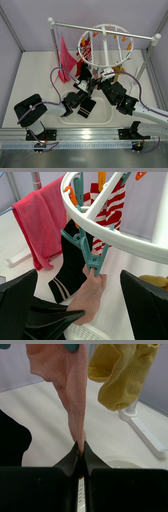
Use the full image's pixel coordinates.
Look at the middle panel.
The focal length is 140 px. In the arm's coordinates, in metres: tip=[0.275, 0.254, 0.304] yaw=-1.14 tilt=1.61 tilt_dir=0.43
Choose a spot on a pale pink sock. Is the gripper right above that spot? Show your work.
Pale pink sock: at (89, 298)
Going straight down, the gripper lands at: (80, 330)
Gap right in the image ≈ 0.016 m
Gap up in the image ≈ 0.010 m
Image right, in the arm's axes = (cos(yaw), sin(yaw)) = (cos(-1.14), sin(-1.14)) = (0.418, -0.909)
Image up, in the arm's axes = (-sin(yaw), cos(yaw)) = (0.909, 0.418)
Move = gap right · image right + gap up · image up = 0.016 · (0.418, -0.909) + 0.010 · (0.909, 0.418) = (0.016, -0.010) m
Goal = tip + move = (0.275, 0.254) + (0.016, -0.010) = (0.291, 0.244) m
Length of the move = √(0.016² + (-0.010)²) = 0.019 m
Lined up (within 0.02 m)? 0.019 < 0.02, so yes
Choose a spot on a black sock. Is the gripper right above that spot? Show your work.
Black sock: at (69, 266)
Going straight down, the gripper lands at: (80, 330)
Gap right in the image ≈ -0.026 m
Gap up in the image ≈ 0.121 m
Image right, in the arm's axes = (cos(yaw), sin(yaw)) = (cos(-1.14), sin(-1.14)) = (0.418, -0.909)
Image up, in the arm's axes = (-sin(yaw), cos(yaw)) = (0.909, 0.418)
Move = gap right · image right + gap up · image up = -0.026 · (0.418, -0.909) + 0.121 · (0.909, 0.418) = (0.099, 0.074) m
Goal = tip + move = (0.275, 0.254) + (0.099, 0.074) = (0.374, 0.328) m
Length of the move = √(0.099² + 0.074²) = 0.124 m
Lined up (within 0.02 m)? 0.124 ≥ 0.02, so no
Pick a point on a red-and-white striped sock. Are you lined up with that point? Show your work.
Red-and-white striped sock: at (108, 207)
Going straight down, the gripper lands at: (80, 330)
Gap right in the image ≈ 0.075 m
Gap up in the image ≈ 0.261 m
Image right, in the arm's axes = (cos(yaw), sin(yaw)) = (cos(-1.14), sin(-1.14)) = (0.418, -0.909)
Image up, in the arm's axes = (-sin(yaw), cos(yaw)) = (0.909, 0.418)
Move = gap right · image right + gap up · image up = 0.075 · (0.418, -0.909) + 0.261 · (0.909, 0.418) = (0.269, 0.041) m
Goal = tip + move = (0.275, 0.254) + (0.269, 0.041) = (0.544, 0.295) m
Length of the move = √(0.269² + 0.041²) = 0.272 m
Lined up (within 0.02 m)? 0.272 ≥ 0.02, so no
